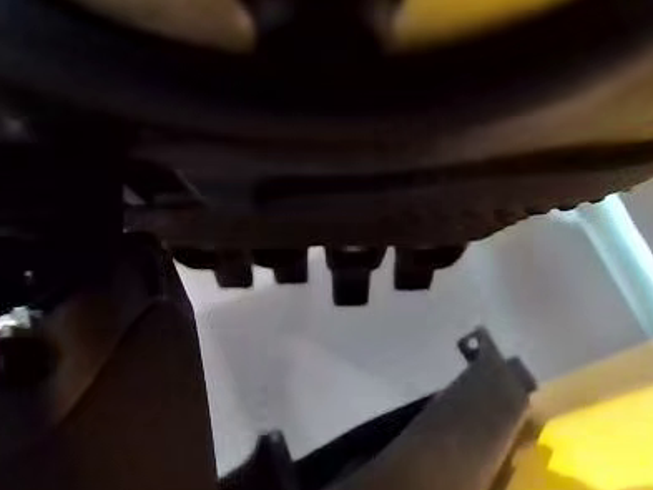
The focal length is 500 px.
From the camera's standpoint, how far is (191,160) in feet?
0.177

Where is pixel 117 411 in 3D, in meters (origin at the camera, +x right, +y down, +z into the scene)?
(-0.021, 0.017, 0.047)

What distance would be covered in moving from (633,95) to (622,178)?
0.040 metres

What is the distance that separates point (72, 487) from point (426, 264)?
3.75 inches

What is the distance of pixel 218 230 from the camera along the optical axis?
71 millimetres

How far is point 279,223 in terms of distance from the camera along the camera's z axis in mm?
75

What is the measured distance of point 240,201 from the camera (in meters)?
0.064

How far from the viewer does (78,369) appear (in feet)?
0.144

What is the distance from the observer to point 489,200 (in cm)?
8.0

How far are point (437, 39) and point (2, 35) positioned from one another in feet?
0.131

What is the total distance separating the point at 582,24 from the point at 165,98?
0.122 ft

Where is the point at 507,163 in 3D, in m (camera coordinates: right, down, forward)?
(0.022, -0.010, 0.066)

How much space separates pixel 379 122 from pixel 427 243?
0.156 ft

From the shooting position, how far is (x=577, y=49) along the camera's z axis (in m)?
0.050

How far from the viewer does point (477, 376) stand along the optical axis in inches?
8.07

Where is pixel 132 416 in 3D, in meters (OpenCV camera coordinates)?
(-0.020, 0.018, 0.049)

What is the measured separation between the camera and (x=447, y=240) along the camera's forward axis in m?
0.095
